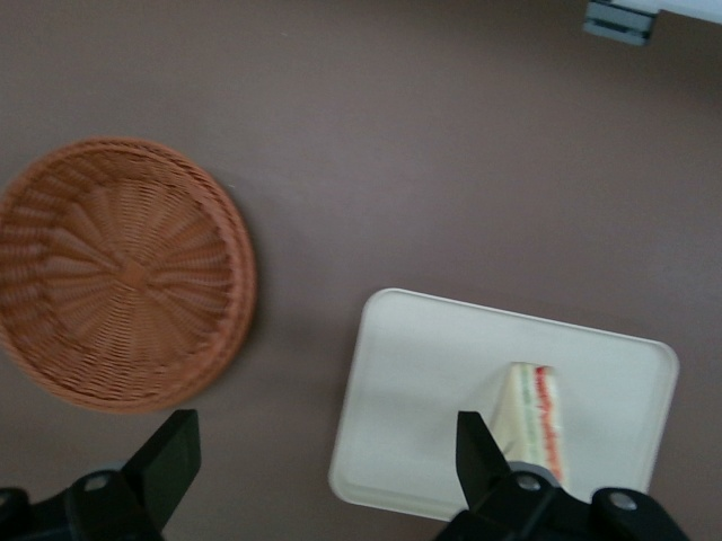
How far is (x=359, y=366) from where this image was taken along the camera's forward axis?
51.8cm

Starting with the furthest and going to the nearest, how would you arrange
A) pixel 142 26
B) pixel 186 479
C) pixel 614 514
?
pixel 142 26 > pixel 186 479 > pixel 614 514

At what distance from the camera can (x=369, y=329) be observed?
1.687 ft

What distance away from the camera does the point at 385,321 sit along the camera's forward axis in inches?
20.24

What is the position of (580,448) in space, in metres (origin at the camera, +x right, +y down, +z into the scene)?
(0.262, 0.208, 0.527)

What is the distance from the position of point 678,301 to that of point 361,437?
41.2 centimetres

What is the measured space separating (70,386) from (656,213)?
27.31 inches

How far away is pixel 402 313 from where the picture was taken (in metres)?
0.514

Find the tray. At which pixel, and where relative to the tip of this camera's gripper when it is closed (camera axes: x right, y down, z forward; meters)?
[428,395], offset (0.088, 0.089, 0.358)

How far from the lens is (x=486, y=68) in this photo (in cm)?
50.0

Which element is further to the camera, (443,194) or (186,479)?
(443,194)

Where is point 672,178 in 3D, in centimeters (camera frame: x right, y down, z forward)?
(36.1, -11.5, 50.8)

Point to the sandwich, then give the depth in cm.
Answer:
[536, 423], 47.0 cm

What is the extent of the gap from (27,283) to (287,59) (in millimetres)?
388

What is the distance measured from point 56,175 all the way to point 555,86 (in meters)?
0.560

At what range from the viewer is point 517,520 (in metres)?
0.090

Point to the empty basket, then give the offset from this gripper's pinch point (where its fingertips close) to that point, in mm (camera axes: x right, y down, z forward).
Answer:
(119, 271), offset (-270, -59, 338)

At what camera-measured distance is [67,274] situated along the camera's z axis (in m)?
0.502

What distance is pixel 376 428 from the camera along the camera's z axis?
0.524 metres

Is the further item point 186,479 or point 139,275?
point 139,275
